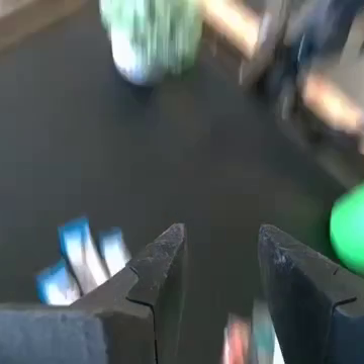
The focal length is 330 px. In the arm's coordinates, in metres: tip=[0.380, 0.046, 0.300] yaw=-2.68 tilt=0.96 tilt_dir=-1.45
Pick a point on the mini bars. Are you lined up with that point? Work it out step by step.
Mini bars: at (78, 257)
Spot straight below the gripper: (84, 334)
Offset right in the picture ≈ -0.022 m
Offset up in the picture ≈ 0.080 m
Picture right, in the arm's axes = (cos(yaw), sin(yaw)) = (cos(-2.68), sin(-2.68)) = (-0.895, -0.445)
Picture up, in the arm's axes = (-sin(yaw), cos(yaw)) = (0.445, -0.895)
Move = offset right · picture right + offset up · picture up = -0.022 · (-0.895, -0.445) + 0.080 · (0.445, -0.895) = (0.055, -0.062) m
Target = tip + move = (0.380, 0.046) + (0.055, -0.062) = (0.435, -0.016) m
Length of the move = √(0.055² + (-0.062)²) = 0.083 m
Lined up (within 0.02 m)? 0.083 ≥ 0.02, so no
